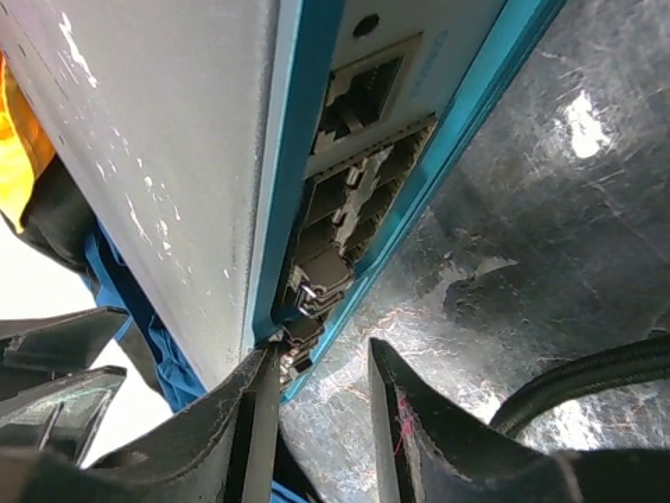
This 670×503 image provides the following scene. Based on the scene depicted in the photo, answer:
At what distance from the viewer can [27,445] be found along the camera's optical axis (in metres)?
0.29

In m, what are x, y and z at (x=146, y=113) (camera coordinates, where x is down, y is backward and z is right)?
(-0.026, -0.105, -0.036)

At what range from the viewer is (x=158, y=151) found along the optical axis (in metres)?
0.11

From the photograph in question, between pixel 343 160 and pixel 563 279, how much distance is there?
1.78 inches

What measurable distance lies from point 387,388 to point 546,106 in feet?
0.19

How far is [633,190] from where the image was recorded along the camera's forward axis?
76 millimetres

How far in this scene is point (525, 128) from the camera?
0.09 metres

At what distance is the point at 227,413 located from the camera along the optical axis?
0.09 m

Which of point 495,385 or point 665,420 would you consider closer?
point 665,420

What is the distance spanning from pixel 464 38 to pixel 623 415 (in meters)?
0.07

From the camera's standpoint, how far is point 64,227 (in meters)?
0.48

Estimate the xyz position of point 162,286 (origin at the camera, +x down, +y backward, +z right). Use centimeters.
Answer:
(1.6, -24.4, -7.8)

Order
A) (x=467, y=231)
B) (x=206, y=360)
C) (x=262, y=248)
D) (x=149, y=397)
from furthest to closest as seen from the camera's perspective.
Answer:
(x=149, y=397), (x=206, y=360), (x=467, y=231), (x=262, y=248)

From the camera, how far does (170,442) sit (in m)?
0.08

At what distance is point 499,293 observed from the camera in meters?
0.11

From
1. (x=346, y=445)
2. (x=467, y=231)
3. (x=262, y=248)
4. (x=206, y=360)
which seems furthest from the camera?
(x=346, y=445)

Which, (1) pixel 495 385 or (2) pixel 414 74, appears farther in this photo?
(1) pixel 495 385

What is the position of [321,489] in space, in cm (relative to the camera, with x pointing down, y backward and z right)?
(19.9, -44.6, -1.2)

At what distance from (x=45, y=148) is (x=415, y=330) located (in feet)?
1.25

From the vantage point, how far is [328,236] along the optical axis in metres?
0.11

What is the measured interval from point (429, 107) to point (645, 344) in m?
0.05

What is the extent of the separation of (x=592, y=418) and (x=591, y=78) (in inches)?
2.65
